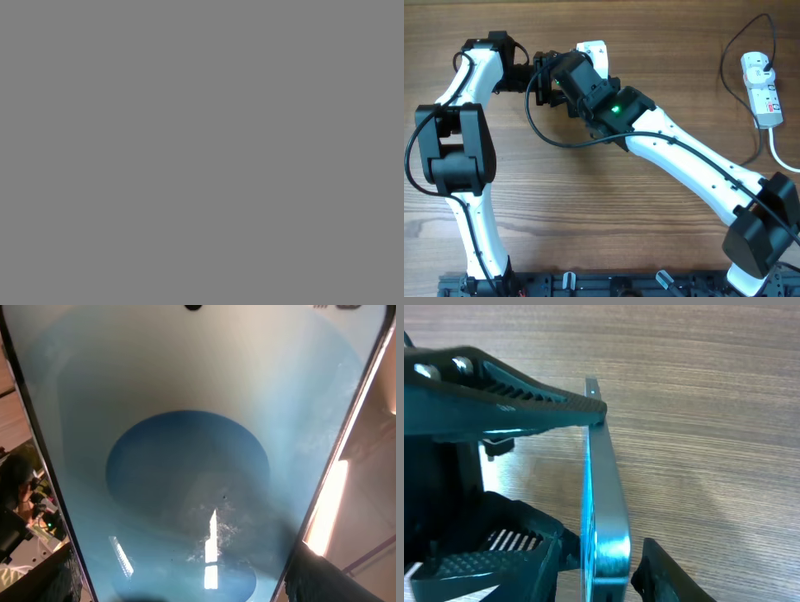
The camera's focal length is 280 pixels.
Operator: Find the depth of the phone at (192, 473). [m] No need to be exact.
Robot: 0.08m.
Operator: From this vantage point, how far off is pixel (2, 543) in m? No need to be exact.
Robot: 0.45m.
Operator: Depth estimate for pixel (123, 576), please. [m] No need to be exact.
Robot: 0.10m.
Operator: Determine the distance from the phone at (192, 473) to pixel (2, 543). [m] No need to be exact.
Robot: 0.52m.
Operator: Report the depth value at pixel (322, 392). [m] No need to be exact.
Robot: 0.07m.
